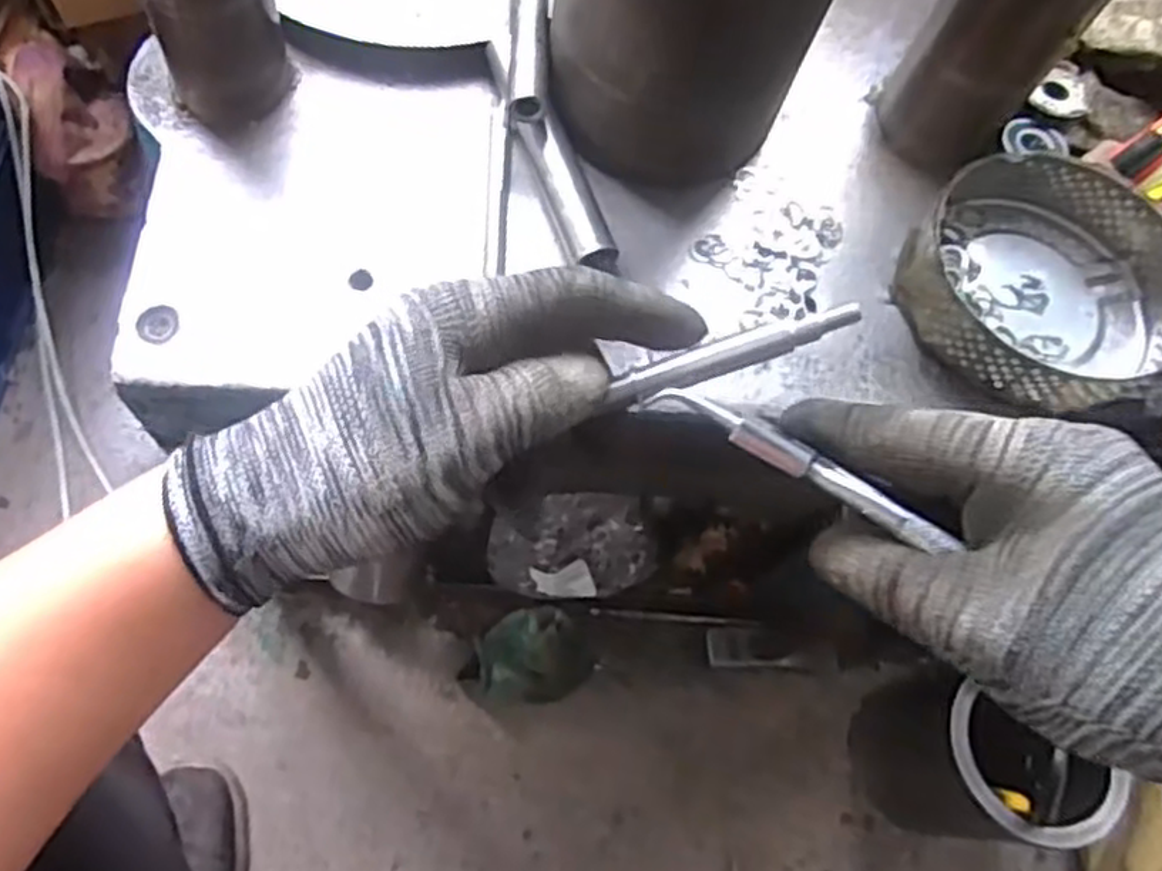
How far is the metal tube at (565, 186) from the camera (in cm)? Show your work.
Opposite edges: (524, 100), (601, 270)
True span ≈ 9.7 cm
Span in the image = √((601 - 524)² + (270 - 100)²) = 187 px
Focal length ≈ 930 px
Distance from the camera = focal length × true span / span in the image = 930 × 9.7 / 187 = 48.2 cm
